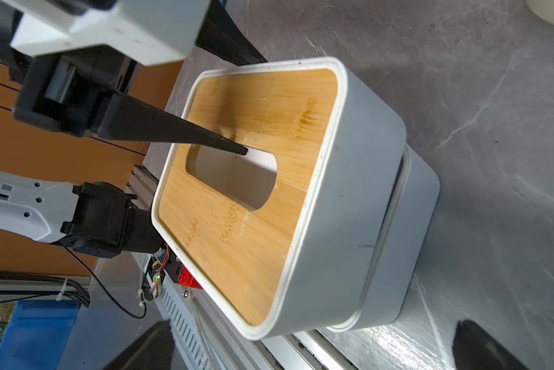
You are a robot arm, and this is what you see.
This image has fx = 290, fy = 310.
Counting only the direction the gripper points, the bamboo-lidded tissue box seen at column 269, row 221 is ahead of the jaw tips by 5.1 cm.
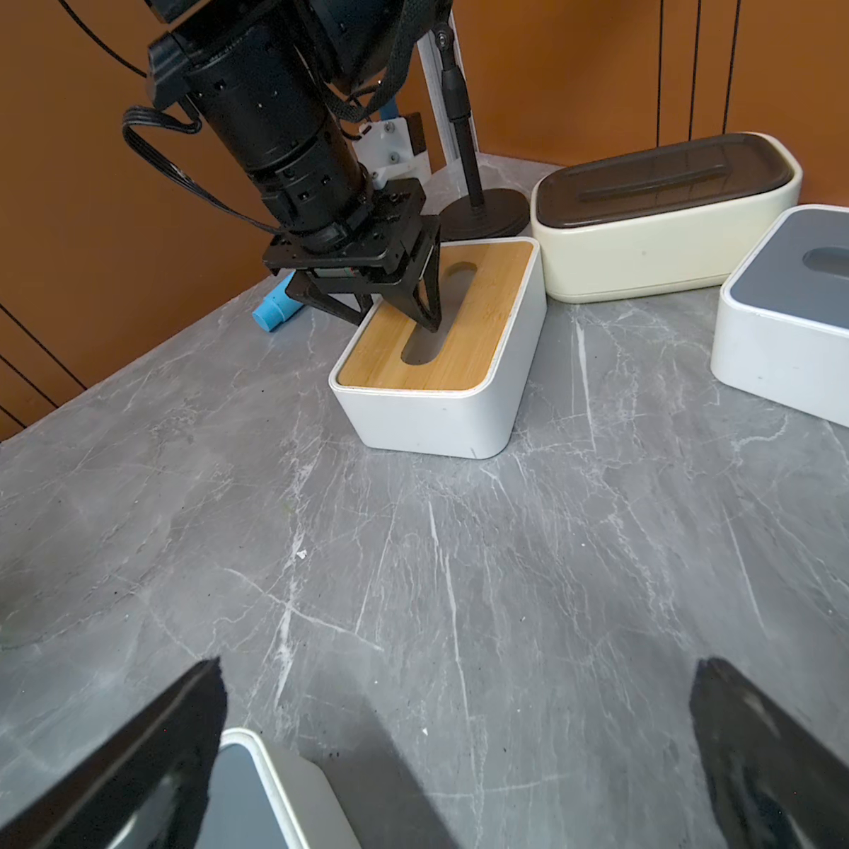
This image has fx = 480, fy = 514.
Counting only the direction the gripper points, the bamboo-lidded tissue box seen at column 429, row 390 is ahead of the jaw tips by 22.5 cm.
